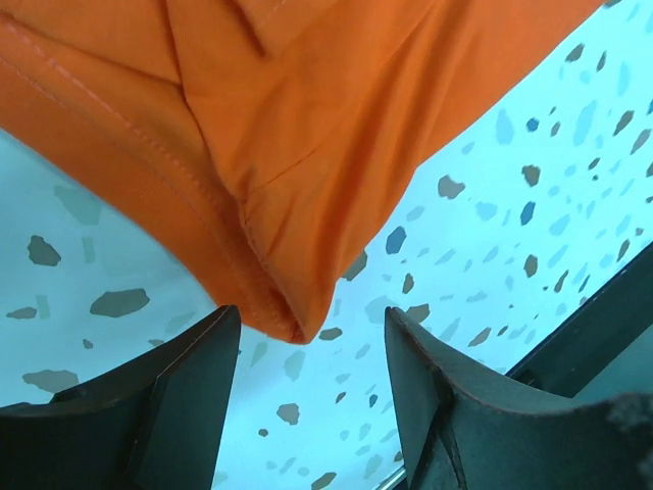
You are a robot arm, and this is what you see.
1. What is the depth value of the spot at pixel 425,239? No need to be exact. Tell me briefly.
It's about 221 millimetres away.
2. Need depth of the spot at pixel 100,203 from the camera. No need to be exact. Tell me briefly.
Maybe 142 millimetres.
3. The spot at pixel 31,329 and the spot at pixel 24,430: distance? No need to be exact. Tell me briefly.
~133 millimetres
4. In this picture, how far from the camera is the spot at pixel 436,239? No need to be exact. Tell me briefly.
It's 224 millimetres away.
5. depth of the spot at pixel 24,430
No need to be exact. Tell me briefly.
Around 44 millimetres.
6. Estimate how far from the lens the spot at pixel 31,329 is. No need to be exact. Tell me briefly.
It's about 149 millimetres away.
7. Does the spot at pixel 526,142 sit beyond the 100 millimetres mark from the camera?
Yep
